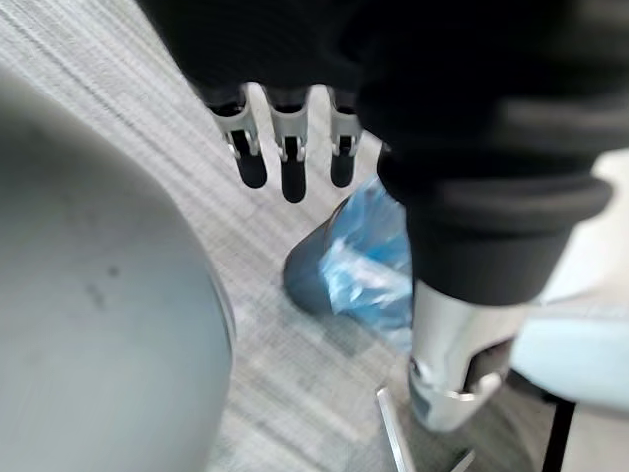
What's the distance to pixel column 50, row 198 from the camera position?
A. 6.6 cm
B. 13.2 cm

B

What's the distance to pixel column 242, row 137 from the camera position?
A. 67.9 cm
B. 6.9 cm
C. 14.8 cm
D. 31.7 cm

C

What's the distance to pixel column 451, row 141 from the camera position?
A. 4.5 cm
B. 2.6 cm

A

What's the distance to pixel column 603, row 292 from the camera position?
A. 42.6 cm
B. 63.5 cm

A

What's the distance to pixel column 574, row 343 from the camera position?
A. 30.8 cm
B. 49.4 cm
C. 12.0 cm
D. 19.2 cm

B

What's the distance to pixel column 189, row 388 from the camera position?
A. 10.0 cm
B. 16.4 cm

B

